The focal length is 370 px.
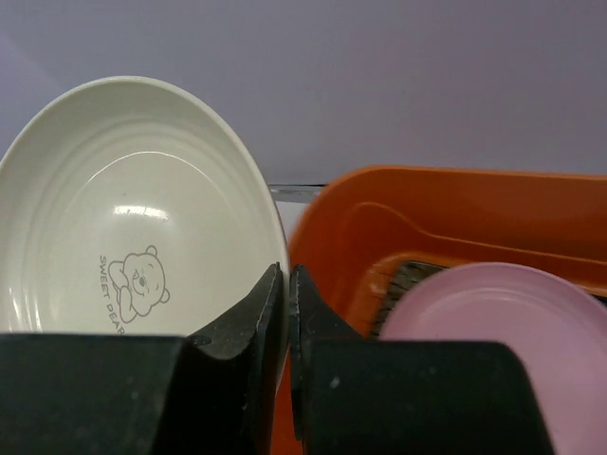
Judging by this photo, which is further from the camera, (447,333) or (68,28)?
(68,28)

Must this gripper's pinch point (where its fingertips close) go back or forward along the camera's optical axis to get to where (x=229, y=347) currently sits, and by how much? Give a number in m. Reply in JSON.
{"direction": "back", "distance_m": 0.079}

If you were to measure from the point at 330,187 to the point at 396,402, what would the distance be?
0.344 meters

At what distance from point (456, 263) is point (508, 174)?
143 millimetres

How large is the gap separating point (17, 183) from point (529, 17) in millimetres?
381

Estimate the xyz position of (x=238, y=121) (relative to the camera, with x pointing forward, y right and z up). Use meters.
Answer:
(0.557, -0.098, 0.167)

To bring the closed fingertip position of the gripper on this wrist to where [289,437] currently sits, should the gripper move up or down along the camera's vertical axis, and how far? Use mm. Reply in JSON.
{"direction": "down", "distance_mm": 24}

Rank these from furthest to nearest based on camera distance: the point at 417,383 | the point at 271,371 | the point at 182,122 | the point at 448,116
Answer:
1. the point at 448,116
2. the point at 182,122
3. the point at 271,371
4. the point at 417,383

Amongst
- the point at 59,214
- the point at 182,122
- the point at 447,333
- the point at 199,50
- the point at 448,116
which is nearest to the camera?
the point at 182,122

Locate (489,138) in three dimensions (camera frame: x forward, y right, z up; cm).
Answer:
(41.2, 20.8, 10.5)

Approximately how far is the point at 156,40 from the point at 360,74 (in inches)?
10.62

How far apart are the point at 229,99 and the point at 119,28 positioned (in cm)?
16.0

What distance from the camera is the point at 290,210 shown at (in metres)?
0.626

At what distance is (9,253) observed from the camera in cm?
21.7

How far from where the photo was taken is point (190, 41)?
17.76 inches

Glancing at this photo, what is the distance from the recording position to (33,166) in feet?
0.663

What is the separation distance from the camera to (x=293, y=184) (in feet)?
2.141

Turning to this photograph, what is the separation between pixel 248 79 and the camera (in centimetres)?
47.0

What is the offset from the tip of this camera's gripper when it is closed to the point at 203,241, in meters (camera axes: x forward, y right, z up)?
(0.028, -0.042, 0.013)

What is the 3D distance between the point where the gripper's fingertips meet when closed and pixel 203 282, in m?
0.050

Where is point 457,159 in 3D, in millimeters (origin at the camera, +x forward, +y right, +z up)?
(458, 191, 91)

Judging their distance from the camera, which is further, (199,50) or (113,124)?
(199,50)

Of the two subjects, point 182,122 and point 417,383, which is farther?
point 182,122

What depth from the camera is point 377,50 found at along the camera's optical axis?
370 mm

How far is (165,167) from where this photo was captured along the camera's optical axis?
18.5cm

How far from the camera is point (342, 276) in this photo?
0.429 metres

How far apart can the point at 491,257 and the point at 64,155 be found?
38.5 centimetres
